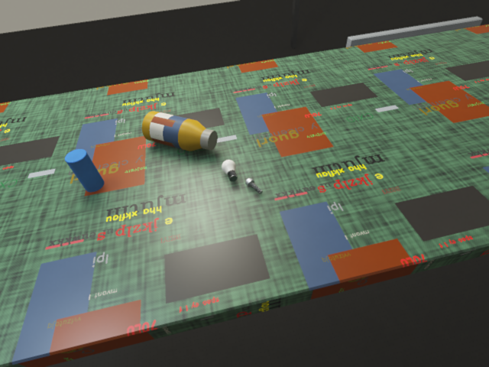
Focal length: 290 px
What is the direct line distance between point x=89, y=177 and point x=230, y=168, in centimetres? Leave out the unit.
19

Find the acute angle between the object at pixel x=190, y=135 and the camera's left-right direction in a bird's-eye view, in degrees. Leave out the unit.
24

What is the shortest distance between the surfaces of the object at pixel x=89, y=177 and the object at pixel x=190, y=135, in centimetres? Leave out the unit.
9

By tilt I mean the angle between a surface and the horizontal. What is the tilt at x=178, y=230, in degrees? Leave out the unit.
0

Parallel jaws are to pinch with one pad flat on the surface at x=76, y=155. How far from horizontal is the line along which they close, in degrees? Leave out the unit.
90

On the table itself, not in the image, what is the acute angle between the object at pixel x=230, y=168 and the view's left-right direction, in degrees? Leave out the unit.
73

